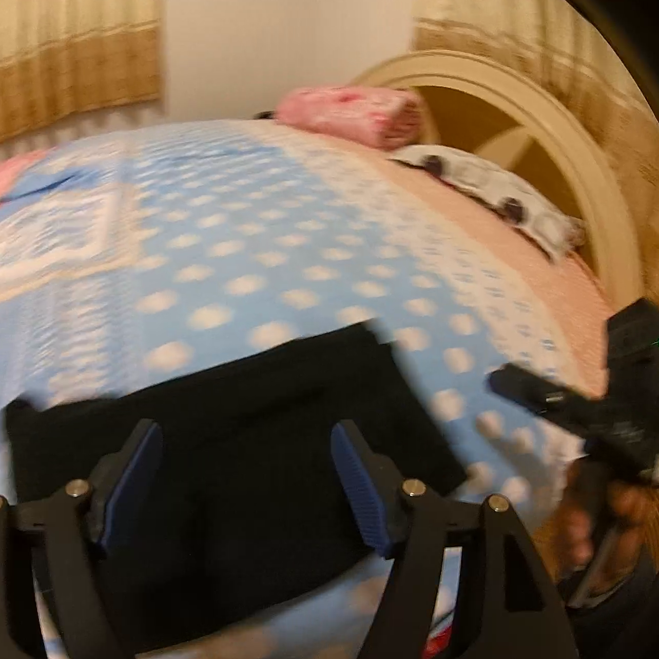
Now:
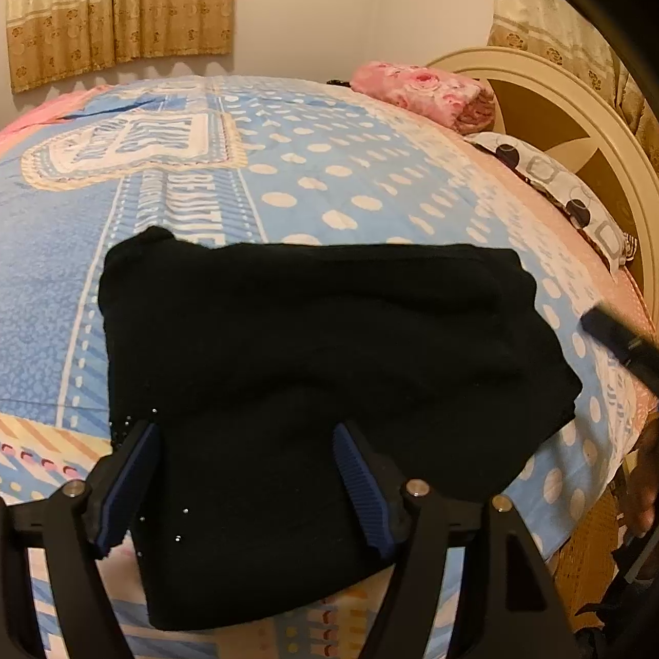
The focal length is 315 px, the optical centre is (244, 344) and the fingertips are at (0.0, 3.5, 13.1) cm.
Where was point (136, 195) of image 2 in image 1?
[38, 316]
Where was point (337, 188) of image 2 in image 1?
[219, 273]
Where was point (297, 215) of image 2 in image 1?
[171, 319]
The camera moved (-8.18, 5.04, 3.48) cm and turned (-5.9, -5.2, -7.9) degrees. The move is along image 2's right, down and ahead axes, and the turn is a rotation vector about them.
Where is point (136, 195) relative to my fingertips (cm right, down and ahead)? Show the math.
Same point in image 1: (38, 316)
Lens distortion: too large to triangulate
Estimated depth: about 25.5 cm
Right of the camera: about -10.0 cm
Down from the camera: about -13.7 cm
Offset = (right, down, depth) - fingertips = (-10.0, -13.7, 25.5) - (0.0, 3.5, 13.1) = (-10.0, -17.2, 12.4) cm
Would closing now pinch that exact spot? no
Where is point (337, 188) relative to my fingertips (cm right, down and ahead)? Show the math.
Same point in image 1: (219, 273)
Lens distortion: too large to triangulate
Estimated depth: about 28.4 cm
Right of the camera: about 9.6 cm
Down from the camera: about -15.9 cm
Offset = (right, down, depth) - fingertips = (9.6, -15.9, 28.4) - (0.0, 3.5, 13.1) = (9.6, -19.4, 15.3) cm
Would closing now pinch that exact spot? no
